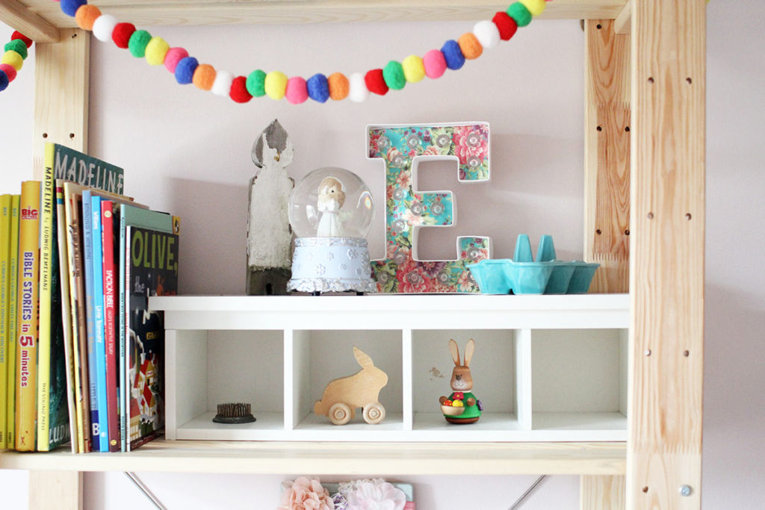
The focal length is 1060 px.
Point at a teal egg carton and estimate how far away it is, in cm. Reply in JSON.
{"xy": [533, 271], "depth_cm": 111.0}
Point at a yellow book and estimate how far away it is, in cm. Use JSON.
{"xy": [27, 316], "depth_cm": 108.8}
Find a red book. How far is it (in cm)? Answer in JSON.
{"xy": [110, 319], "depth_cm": 108.1}
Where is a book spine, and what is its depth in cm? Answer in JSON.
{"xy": [45, 308], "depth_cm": 107.9}
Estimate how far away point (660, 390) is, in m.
0.984
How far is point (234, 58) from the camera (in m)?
1.307
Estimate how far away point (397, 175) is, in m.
1.258
